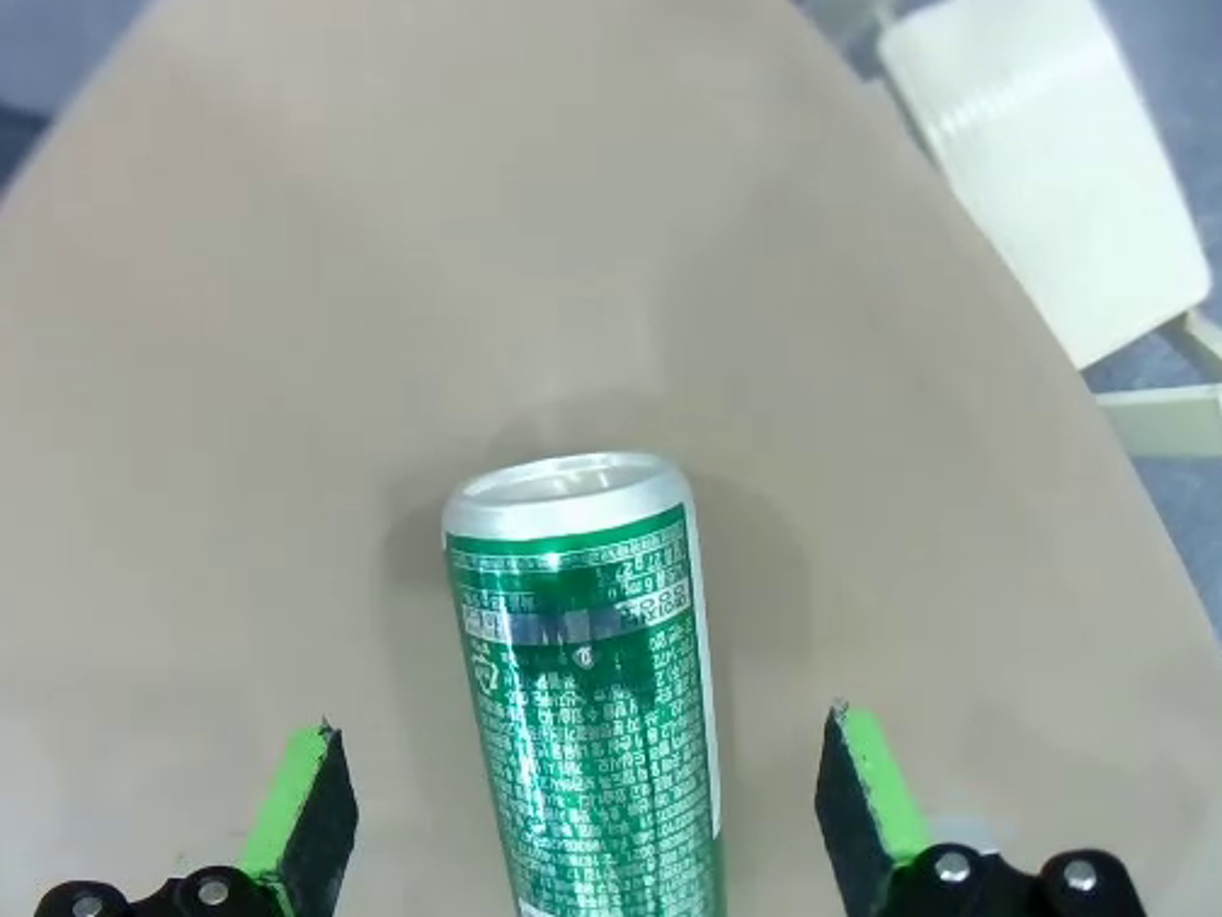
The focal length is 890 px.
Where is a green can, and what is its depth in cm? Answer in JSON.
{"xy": [590, 721], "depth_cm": 17.6}
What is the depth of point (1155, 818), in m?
0.217
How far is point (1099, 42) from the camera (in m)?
0.547
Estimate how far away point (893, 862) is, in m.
0.100
